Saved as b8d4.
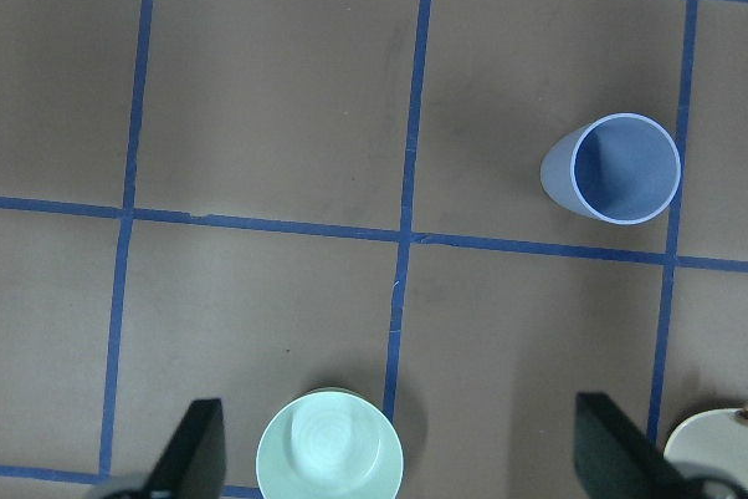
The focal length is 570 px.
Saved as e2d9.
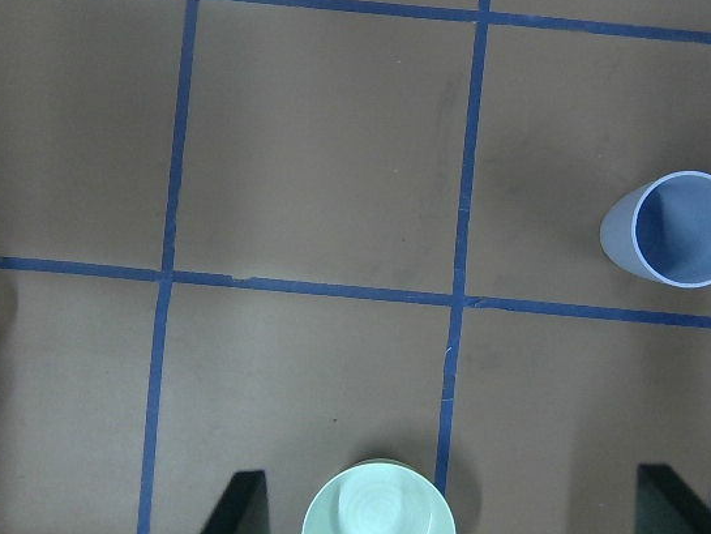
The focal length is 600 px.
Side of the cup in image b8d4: right.
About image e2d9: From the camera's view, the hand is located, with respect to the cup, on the left.
